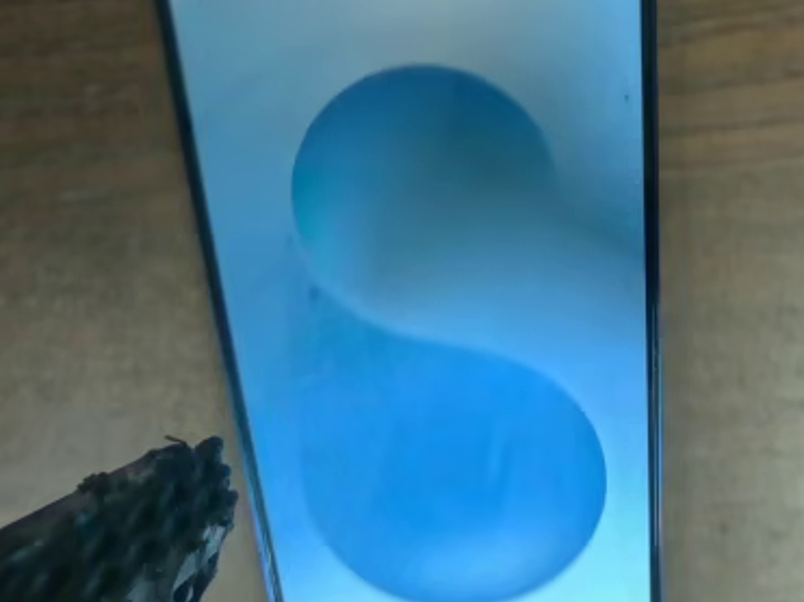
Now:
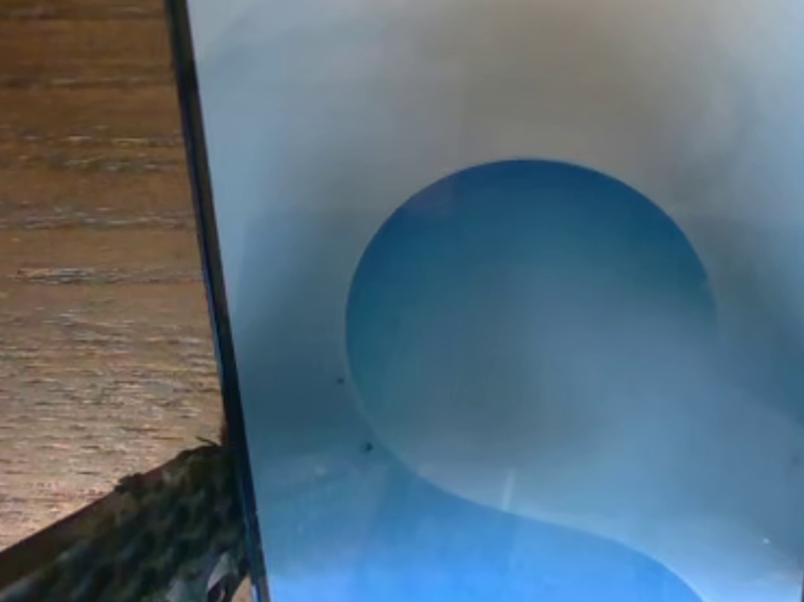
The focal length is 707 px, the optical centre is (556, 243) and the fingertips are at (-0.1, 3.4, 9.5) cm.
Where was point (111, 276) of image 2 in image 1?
[122, 197]
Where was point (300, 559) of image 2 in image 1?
[274, 379]
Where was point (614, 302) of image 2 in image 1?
[487, 165]
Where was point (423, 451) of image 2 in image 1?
[354, 289]
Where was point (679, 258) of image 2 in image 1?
[526, 132]
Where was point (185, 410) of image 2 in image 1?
[181, 298]
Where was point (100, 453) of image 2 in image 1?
[122, 339]
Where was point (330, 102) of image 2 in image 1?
[272, 39]
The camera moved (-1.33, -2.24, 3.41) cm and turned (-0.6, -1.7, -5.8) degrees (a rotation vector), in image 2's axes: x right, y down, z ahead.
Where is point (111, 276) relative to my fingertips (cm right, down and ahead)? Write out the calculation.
Match in image 1: (122, 197)
Lens distortion: small
Corrected for the turn = (122, 197) rotated by (0.6, 1.7, 5.8) degrees = (157, 149)
Disparity in y = 149 - 276 = -127 px
Pixels from centre = 149 - 243 = -94 px
Depth = (focal length · move down - pixels from centre · move ahead) / disparity = (707 · (-2.24) - (-94) · 3.41) / (-127) = (-1583.68 - (-320.54)) / (-127) = -1263.14 / (-127) = 9.9 cm
Right of the camera = (x - centre x) · depth / focal length = (111 - 556) · 9.9 / 707 = -6.2 cm
Down from the camera = (y - centre y) · depth / focal length = (276 - 243) · 9.9 / 707 = 0.5 cm
From the fingertips = (right, down, depth) - fingertips = (-6.2, 0.5, 9.9) - (-0.1, 3.4, 9.5) = (-6.1, -2.9, 0.4) cm
Between the fingers? no
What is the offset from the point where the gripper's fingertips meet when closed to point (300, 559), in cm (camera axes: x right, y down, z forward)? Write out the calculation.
Match in image 1: (274, 379)
Lens distortion: small
Corrected for the turn = (274, 379) rotated by (0.6, 1.7, 5.8) degrees = (287, 342)
Disparity in y = 342 - 559 = -217 px
Pixels from centre = 342 - 243 = 99 px
Depth = (focal length · move down - pixels from centre · move ahead) / disparity = (707 · (-2.24) - 99 · 3.41) / (-217) = (-1583.68 - 337.59) / (-217) = -1921.27 / (-217) = 8.9 cm
Right of the camera = (x - centre x) · depth / focal length = (300 - 556) · 8.9 / 707 = -3.2 cm
Down from the camera = (y - centre y) · depth / focal length = (559 - 243) · 8.9 / 707 = 4.0 cm
From the fingertips = (right, down, depth) - fingertips = (-3.2, 4.0, 8.9) - (-0.1, 3.4, 9.5) = (-3.1, 0.6, -0.6) cm
Between the fingers? maybe
